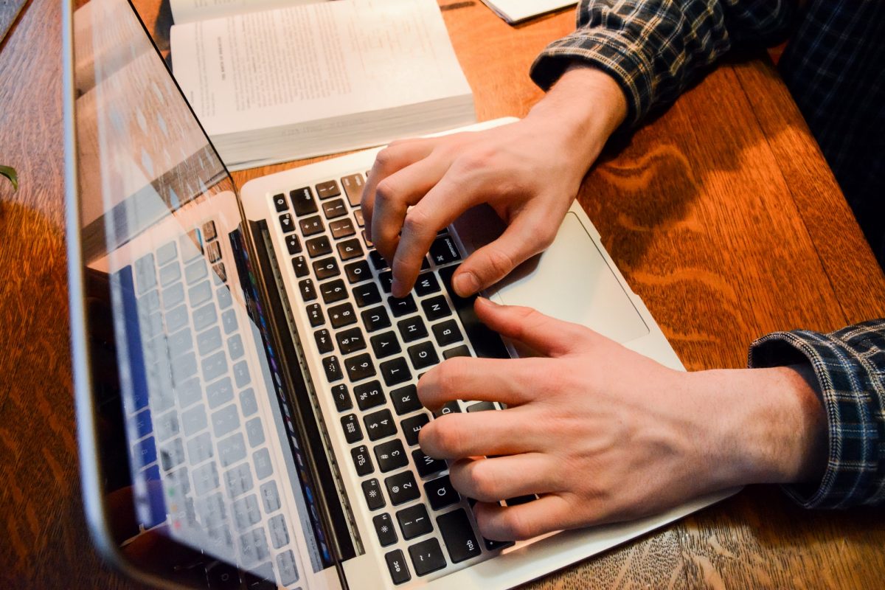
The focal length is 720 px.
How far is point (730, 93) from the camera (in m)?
0.477
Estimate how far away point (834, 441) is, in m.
0.331
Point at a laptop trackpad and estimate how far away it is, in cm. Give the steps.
Position in the image: (566, 282)
Opposite edges: (456, 223), (647, 327)
Size in the image = √((647 - 456)² + (327 - 223)²) = 217 px
Actual size ≈ 12.0 cm
Distance from the camera = focal length · actual size / size in the image = 720 · 12.0 / 217 = 39.8 cm
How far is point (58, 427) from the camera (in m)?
0.375
